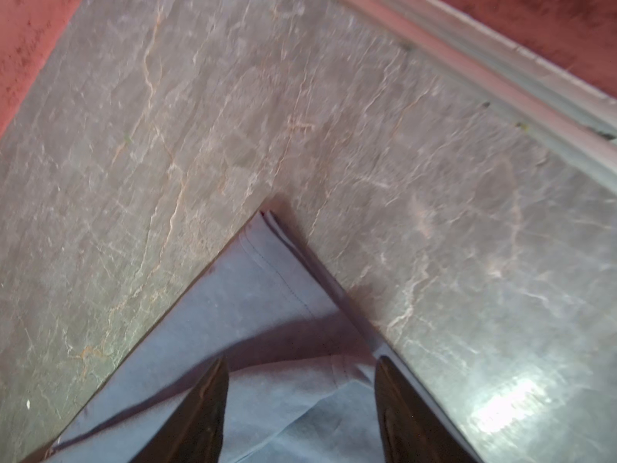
[INFO] depth to the surface at 86,340 (metres): 0.234
[INFO] the surface at 553,31 to the surface at 14,269 dist (metres): 0.509
[INFO] camera proximity the surface at 559,21 vs the surface at 219,421: surface at 219,421
[INFO] depth difference (the surface at 14,269 farther than the surface at 553,31) (metres): 0.128
[INFO] the surface at 491,19 camera distance (metres): 0.159
